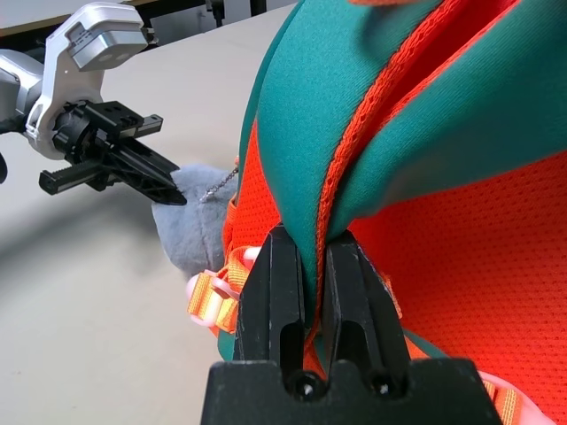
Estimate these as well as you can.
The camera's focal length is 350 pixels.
Need to know the nearer one: pixel x=269, y=274 or pixel x=160, y=371.
pixel x=269, y=274

What is the Euclidean distance between the backpack at x=310, y=177 and pixel x=125, y=392 (cm)? Leave out the unit.
22.1

How far into the scene is the backpack at x=310, y=177, counting from the camera (cm)? Leave out the unit.
10.4

I'd like the distance from the camera to pixel x=126, y=336. Give it in cm. Leave out the unit.
27.0

Looking at this photo, what's the depth of pixel x=162, y=294 (cm)? Leave out the unit.
29.7

need distance pixel x=162, y=294 to pixel x=126, y=336
Give it in cm. Leave out the unit.
4.2

Between pixel x=93, y=327 and pixel x=469, y=195, which is further from where the shot was taken?
pixel x=93, y=327

